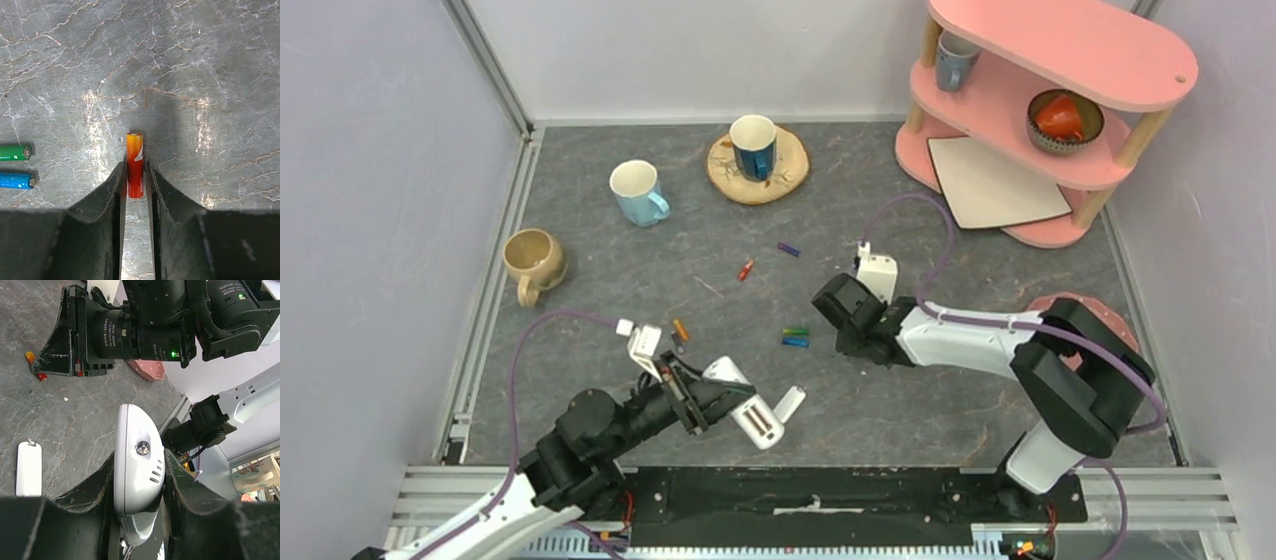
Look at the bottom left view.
Operator: Which one is more in the foreground, the white remote control seen at (138, 461) or pixel (7, 475)?
Robot: white remote control seen at (138, 461)
Operator: Which one is more in the foreground, the small white cover seen at (30, 468) or pixel (165, 380)?
Robot: small white cover seen at (30, 468)
Operator: Which one is more in the foreground, pixel (126, 305) or pixel (22, 286)?
Robot: pixel (126, 305)
Operator: Which one is more in the foreground, pixel (158, 408) or pixel (42, 298)?
Robot: pixel (42, 298)
Operator: How far off is pixel (5, 532) from whoever took this picture (millimeters)? Number only.
Robot: 31
